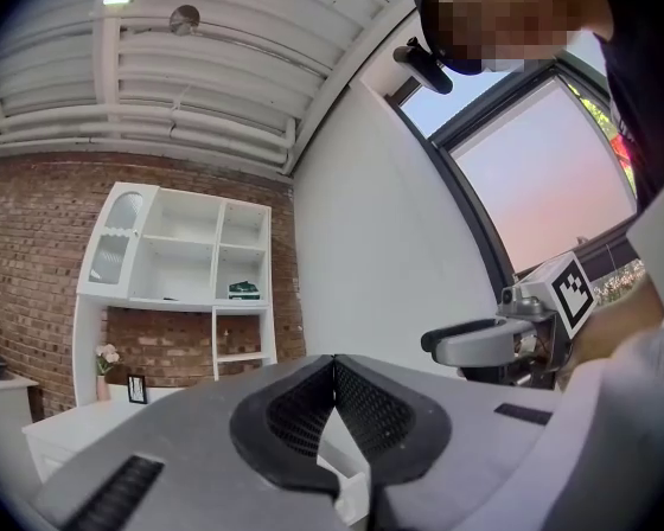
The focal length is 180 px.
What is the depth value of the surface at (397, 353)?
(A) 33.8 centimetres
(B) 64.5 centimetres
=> (B) 64.5 centimetres
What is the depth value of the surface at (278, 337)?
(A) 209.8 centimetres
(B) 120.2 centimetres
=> (B) 120.2 centimetres
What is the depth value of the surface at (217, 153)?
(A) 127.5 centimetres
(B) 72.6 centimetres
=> (A) 127.5 centimetres
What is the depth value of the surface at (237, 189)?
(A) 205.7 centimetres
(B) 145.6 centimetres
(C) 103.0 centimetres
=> (B) 145.6 centimetres
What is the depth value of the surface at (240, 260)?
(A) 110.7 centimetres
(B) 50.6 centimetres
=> (A) 110.7 centimetres
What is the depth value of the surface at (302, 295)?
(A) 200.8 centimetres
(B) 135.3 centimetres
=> (B) 135.3 centimetres
